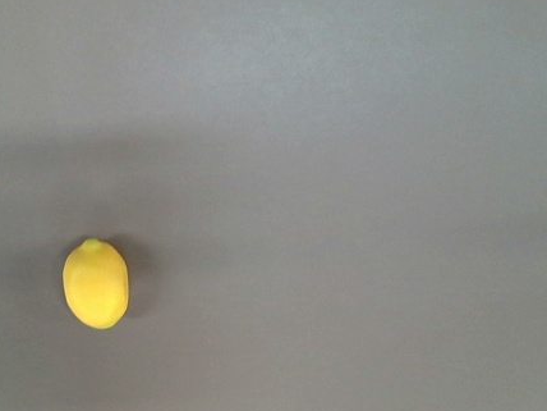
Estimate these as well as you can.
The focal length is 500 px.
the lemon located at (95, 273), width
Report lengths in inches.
The lemon located at (95, 273) measures 2.4 in across.

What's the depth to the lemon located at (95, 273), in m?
The estimated depth of the lemon located at (95, 273) from the camera is 0.458 m.

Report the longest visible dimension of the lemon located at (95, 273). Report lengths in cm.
The longest measurement of the lemon located at (95, 273) is around 8.5 cm.

